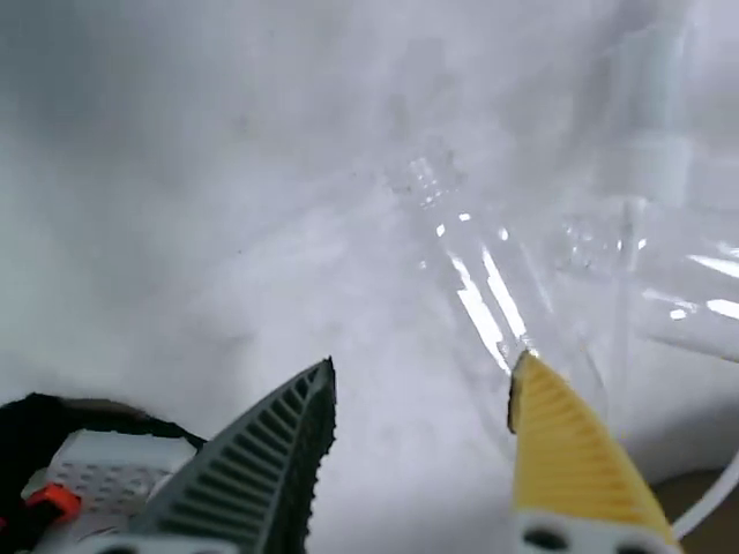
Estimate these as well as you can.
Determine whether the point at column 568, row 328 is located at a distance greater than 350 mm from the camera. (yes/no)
no
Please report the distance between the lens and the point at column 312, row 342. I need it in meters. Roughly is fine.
The point at column 312, row 342 sits about 0.21 m away.
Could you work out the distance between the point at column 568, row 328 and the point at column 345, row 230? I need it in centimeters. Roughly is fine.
Around 9 cm.
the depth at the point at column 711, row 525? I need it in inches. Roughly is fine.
It's roughly 8 in from the lens.
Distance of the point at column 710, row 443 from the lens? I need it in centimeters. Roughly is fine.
22 cm, roughly.
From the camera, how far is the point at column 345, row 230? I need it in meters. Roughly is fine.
About 0.18 m from the camera.
